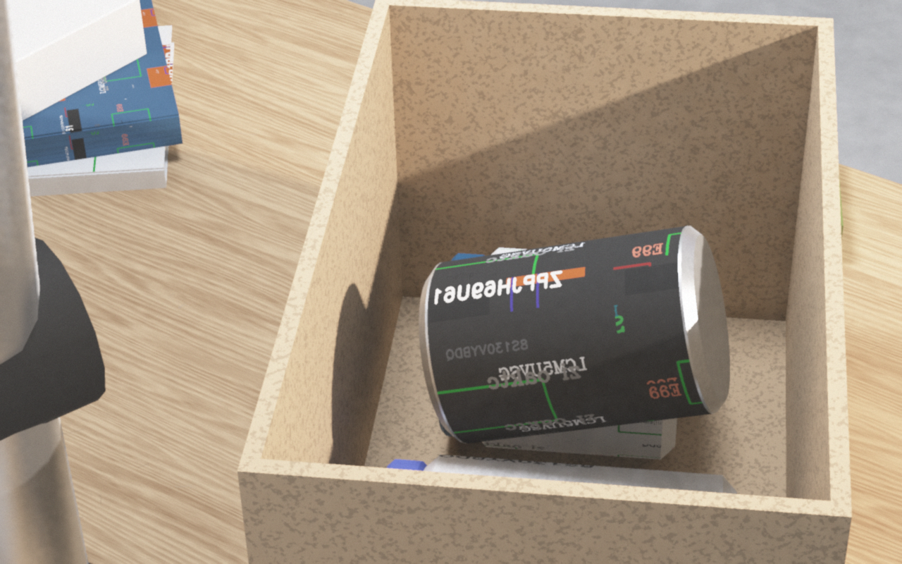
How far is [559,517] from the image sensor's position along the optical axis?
66.1 cm

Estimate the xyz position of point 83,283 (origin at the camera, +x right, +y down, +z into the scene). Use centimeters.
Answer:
(-18.4, 0.1, 101.4)

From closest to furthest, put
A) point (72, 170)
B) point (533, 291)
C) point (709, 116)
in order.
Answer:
point (533, 291) < point (709, 116) < point (72, 170)

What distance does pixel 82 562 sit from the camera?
30.06 inches

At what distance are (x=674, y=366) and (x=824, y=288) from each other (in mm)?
65

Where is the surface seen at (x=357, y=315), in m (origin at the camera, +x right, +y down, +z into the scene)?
(-0.040, 0.014, 0.858)

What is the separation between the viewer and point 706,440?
913mm

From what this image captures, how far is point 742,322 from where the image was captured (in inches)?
38.41

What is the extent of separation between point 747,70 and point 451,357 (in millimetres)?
209

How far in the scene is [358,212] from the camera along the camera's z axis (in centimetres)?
84.2

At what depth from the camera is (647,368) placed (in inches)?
30.01

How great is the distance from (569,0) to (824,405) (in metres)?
2.162

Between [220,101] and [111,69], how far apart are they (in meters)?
0.067

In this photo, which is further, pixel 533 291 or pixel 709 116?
pixel 709 116

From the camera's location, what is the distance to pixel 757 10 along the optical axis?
2.790 meters

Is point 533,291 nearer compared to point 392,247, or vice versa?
point 533,291

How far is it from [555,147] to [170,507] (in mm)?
238

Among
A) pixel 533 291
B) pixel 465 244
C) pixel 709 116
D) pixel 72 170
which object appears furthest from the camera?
pixel 72 170

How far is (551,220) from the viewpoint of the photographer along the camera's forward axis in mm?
955

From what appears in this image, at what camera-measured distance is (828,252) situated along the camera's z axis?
0.749 metres

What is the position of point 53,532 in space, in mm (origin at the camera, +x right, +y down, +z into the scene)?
(-145, 91, 737)

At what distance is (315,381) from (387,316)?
18.6 cm

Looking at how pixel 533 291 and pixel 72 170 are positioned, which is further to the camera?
pixel 72 170
